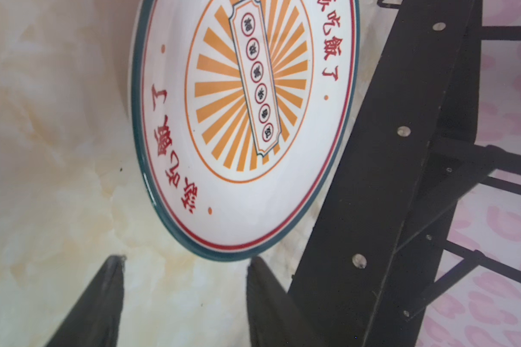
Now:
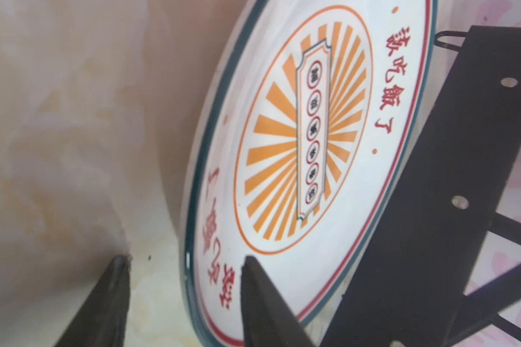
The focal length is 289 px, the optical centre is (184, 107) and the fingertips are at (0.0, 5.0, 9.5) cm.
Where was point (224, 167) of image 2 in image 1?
[172, 92]
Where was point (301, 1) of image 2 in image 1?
out of view
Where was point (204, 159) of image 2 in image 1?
[139, 65]
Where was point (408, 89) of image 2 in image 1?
[345, 39]
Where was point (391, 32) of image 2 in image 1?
out of view
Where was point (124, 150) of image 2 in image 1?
[88, 75]
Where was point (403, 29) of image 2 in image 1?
out of view
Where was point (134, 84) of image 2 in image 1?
[90, 25]
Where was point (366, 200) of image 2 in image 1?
[324, 141]
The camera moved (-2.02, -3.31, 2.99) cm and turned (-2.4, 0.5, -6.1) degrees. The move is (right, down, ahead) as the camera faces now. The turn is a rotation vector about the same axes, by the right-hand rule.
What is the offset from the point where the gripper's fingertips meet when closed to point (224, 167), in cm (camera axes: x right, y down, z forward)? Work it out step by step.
Match in image 1: (172, 92)
Lens distortion: small
Corrected for the turn = (172, 92) rotated by (2.4, -0.5, 6.1) degrees = (172, 79)
Shift in y = 79 − 167 = -88 px
Pixels from centre = 79 − 107 = -28 px
Depth = (focal length × move down − pixels from centre × move ahead) / shift = (289 × (-3.31) − (-28) × 2.99) / (-88) = (-956.59 − (-83.72)) / (-88) = -872.87 / (-88) = 9.9 cm
Right of the camera ≈ 1.4 cm
Down from the camera ≈ 1.9 cm
From the fingertips = (right, down, depth) − fingertips = (1.4, 1.9, 9.9) − (0.0, 5.0, 9.5) = (1.4, -3.1, 0.4) cm
Would closing now pinch that exact spot? no
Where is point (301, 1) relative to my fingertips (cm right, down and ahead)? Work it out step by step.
Match in image 1: out of view, so can't triangulate
Depth ≈ 10.9 cm
Right of the camera ≈ 4.4 cm
Down from the camera ≈ -3.8 cm
From the fingertips = (right, down, depth) − fingertips = (4.4, -3.8, 10.9) − (0.0, 5.0, 9.5) = (4.4, -8.8, 1.4) cm
Would closing now pinch that exact spot? no
